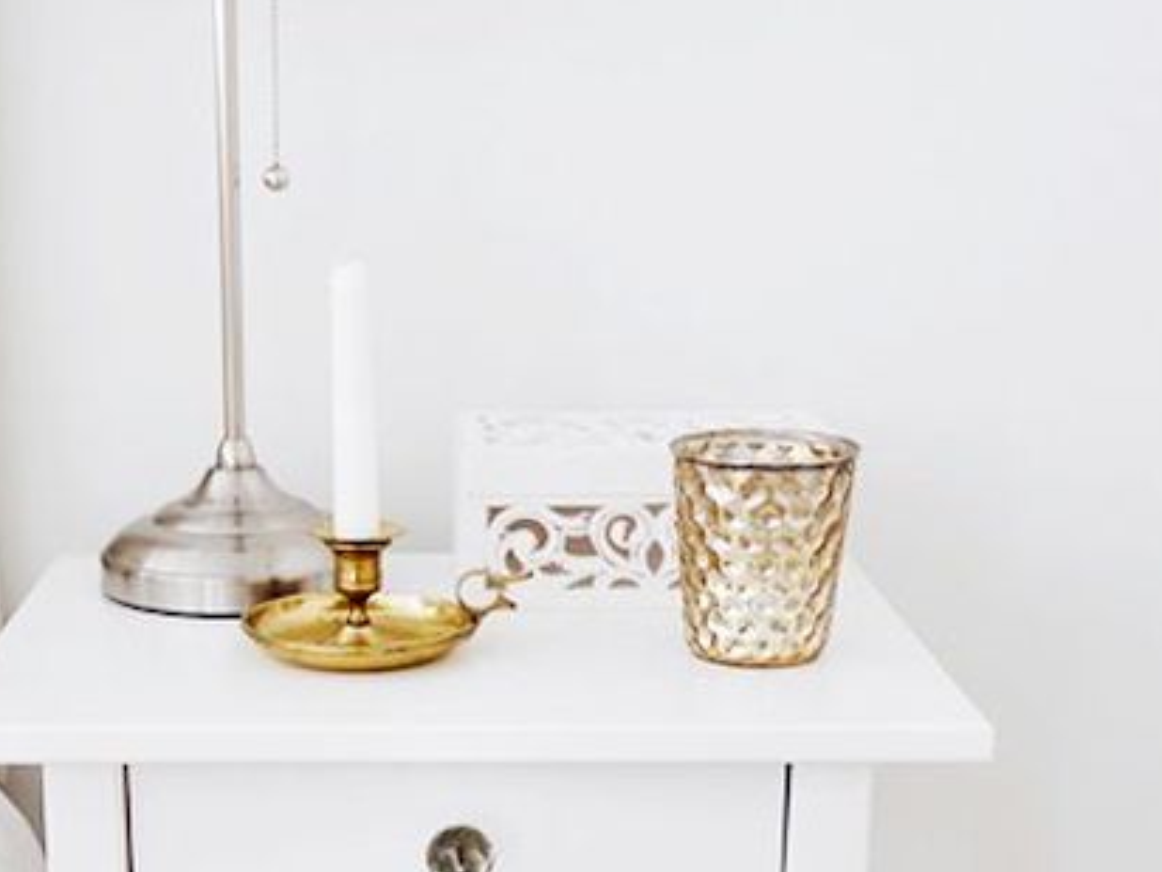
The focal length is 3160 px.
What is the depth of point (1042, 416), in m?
1.680
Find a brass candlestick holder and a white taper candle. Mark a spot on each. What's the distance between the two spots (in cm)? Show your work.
Brass candlestick holder: pixel (370, 610), depth: about 143.0 cm
White taper candle: pixel (351, 407), depth: about 137.3 cm
Difference across the image: about 8.5 cm
Depth difference = 143.0 - 137.3 = 5.7 cm
Distance = sqrt(difference across the image^2 + depth difference^2) = sqrt(8.5^2 + 5.7^2) = 10.2 cm
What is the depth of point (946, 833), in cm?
175.4
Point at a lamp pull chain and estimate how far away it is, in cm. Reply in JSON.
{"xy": [274, 69], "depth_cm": 162.1}
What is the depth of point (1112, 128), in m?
1.637
